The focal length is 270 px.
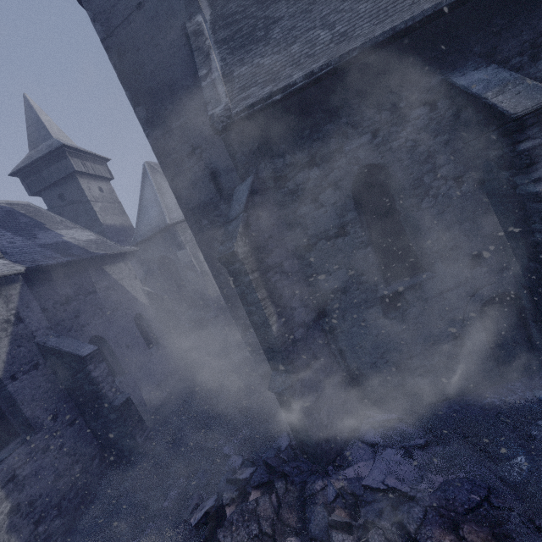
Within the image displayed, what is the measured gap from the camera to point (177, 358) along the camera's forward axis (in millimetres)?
15109

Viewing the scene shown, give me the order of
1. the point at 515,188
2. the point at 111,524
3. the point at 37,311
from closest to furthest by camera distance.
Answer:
the point at 515,188
the point at 111,524
the point at 37,311

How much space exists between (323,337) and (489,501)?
11.0 ft

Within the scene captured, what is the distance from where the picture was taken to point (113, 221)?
63.3 feet

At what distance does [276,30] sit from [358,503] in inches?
370

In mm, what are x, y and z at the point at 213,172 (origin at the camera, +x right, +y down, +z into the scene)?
(-1707, -2947, 8094)

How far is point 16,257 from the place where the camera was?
9.41 meters

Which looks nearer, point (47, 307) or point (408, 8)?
point (408, 8)

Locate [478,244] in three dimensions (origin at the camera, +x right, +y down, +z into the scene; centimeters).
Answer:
(414, -53, 540)

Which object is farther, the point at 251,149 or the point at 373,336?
the point at 373,336

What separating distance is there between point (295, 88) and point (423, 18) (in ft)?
7.33

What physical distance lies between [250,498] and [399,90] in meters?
8.17

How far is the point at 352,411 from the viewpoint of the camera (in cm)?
603

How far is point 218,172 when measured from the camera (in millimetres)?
8086

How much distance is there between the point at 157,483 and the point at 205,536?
310cm

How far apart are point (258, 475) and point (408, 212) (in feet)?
19.7

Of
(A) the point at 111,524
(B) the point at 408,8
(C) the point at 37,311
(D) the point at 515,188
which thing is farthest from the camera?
(C) the point at 37,311

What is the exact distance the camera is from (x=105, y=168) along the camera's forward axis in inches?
803

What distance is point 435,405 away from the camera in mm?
6055

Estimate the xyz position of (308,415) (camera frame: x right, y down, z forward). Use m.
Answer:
(0.72, 2.77, 5.20)

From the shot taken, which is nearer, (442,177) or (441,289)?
(442,177)

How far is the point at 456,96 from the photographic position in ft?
15.7

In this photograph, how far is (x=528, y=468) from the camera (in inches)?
165
